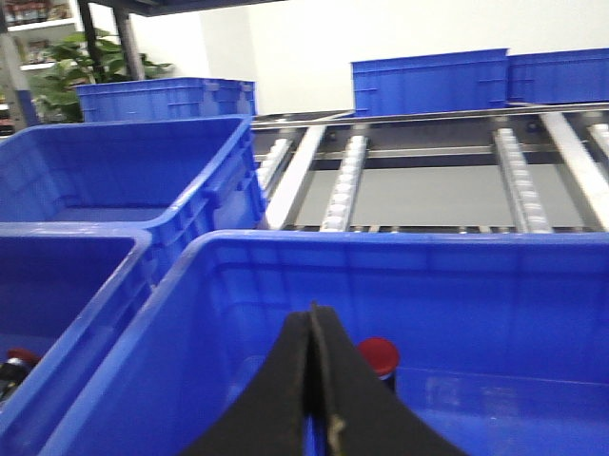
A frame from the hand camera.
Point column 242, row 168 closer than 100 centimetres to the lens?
yes

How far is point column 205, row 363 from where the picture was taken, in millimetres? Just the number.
437

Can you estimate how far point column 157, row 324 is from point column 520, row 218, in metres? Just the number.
0.561

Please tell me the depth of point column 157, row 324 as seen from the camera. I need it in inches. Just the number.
14.3

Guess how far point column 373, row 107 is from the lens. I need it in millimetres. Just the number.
1422

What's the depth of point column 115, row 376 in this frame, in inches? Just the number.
12.5

